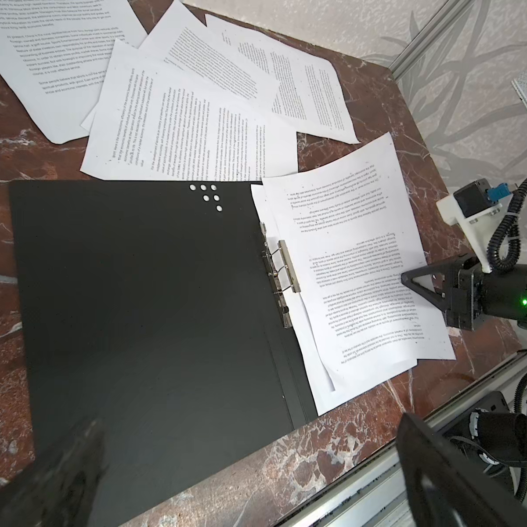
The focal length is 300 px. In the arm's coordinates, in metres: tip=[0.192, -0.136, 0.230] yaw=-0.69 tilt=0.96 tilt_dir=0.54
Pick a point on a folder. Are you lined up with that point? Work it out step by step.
Folder: pixel (149, 296)
Spot straight below the gripper: (144, 414)
Error right in the picture: about -0.009 m
Error up in the picture: about 0.107 m
Picture right, in the arm's axes = (cos(yaw), sin(yaw)) = (cos(-0.69), sin(-0.69)) = (0.771, -0.637)
Picture up, in the arm's axes = (-sin(yaw), cos(yaw)) = (0.637, 0.771)
Move = error right * picture right + error up * picture up = -0.009 * (0.771, -0.637) + 0.107 * (0.637, 0.771) = (0.061, 0.088) m
Goal = tip + move = (0.192, -0.136) + (0.061, 0.088) = (0.253, -0.048) m
Distance to move = sqrt(0.061^2 + 0.088^2) = 0.107 m
Lined up (within 0.02 m)? 0.107 >= 0.02, so no
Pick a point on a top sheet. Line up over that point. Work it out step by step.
Top sheet: pixel (355, 255)
Spot straight below the gripper: (144, 414)
Error right in the picture: about 0.260 m
Error up in the picture: about 0.190 m
Picture right, in the arm's axes = (cos(yaw), sin(yaw)) = (cos(-0.69), sin(-0.69)) = (0.771, -0.637)
Picture up, in the arm's axes = (-sin(yaw), cos(yaw)) = (0.637, 0.771)
Move = error right * picture right + error up * picture up = 0.260 * (0.771, -0.637) + 0.190 * (0.637, 0.771) = (0.321, -0.019) m
Goal = tip + move = (0.192, -0.136) + (0.321, -0.019) = (0.513, -0.155) m
Distance to move = sqrt(0.321^2 + (-0.019)^2) = 0.322 m
Lined up before the move (within 0.02 m)? 0.322 >= 0.02, so no
